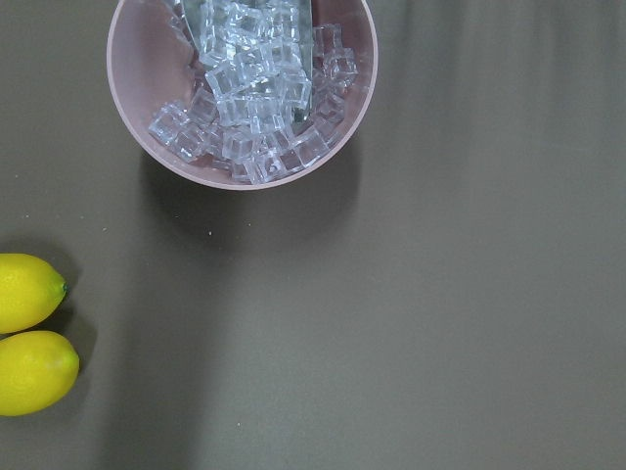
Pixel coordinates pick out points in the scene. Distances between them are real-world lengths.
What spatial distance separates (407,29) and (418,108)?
0.076m

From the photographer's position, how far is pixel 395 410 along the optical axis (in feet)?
1.338

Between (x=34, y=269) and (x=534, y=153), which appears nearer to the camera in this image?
(x=34, y=269)

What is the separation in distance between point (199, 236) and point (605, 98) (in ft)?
1.314

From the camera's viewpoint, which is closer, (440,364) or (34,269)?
(34,269)

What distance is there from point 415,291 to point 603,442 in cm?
21.7

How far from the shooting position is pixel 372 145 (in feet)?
1.376

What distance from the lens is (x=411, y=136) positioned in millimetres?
420

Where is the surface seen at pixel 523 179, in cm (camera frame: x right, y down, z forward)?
(19.4, -5.0, 41.8)

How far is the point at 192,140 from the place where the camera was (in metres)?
0.361

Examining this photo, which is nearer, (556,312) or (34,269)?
(34,269)

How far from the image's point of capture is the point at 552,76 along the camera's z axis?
423mm

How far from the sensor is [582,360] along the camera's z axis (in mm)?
410

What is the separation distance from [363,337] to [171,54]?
30.0 cm

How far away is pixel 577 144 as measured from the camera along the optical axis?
420 mm

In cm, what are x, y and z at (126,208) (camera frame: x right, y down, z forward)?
(-17.3, -2.3, 41.6)

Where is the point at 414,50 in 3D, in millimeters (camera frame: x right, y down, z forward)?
(94, -172, 424)

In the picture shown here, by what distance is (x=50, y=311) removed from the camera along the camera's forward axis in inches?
15.08

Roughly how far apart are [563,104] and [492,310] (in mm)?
204

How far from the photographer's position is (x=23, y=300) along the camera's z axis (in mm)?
363

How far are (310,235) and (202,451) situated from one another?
0.217m
